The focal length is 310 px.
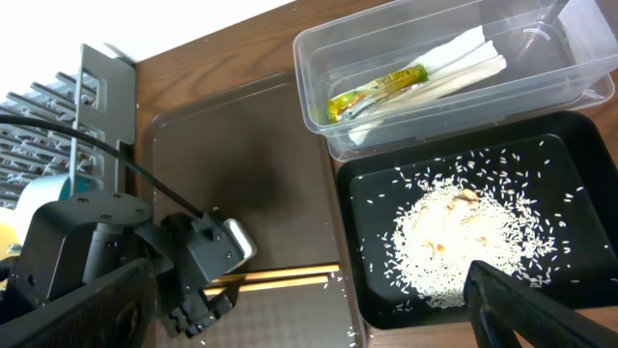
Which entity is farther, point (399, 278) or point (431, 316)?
point (399, 278)

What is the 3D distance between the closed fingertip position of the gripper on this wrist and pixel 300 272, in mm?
310

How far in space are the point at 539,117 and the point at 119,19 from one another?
602mm

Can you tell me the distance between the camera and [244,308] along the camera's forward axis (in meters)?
0.40

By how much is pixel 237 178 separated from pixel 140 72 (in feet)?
1.00

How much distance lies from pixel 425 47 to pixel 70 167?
49.8cm

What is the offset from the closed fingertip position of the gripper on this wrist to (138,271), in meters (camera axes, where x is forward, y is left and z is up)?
(-0.006, 0.047, 0.007)

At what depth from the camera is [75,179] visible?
414mm

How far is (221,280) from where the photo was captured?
41.7cm

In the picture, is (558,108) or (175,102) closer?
(558,108)

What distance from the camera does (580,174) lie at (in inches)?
13.18

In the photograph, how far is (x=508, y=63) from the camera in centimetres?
38.4

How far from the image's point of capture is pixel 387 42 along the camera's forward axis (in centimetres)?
39.5

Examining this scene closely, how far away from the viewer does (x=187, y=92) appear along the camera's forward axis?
52.7 centimetres

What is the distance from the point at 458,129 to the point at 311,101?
0.18 metres

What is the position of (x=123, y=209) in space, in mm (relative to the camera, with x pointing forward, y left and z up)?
(234, 137, -28)

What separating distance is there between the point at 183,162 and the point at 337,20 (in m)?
0.31

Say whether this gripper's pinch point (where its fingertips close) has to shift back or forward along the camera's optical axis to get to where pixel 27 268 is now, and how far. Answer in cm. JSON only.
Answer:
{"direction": "forward", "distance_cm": 10.7}

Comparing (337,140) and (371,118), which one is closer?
(371,118)

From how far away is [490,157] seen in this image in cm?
36.6

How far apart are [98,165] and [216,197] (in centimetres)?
18.0

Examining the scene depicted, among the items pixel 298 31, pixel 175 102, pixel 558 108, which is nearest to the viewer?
pixel 558 108

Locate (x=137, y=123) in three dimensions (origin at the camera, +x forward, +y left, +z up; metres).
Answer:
(0.541, 0.292, 0.085)

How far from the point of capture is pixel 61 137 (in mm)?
538

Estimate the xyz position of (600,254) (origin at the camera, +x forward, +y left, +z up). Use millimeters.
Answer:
(313, -297, -83)

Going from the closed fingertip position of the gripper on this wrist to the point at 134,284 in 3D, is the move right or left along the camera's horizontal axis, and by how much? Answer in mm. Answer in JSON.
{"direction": "left", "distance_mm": 47}

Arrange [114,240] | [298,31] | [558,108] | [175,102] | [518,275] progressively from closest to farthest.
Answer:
[114,240], [518,275], [558,108], [298,31], [175,102]
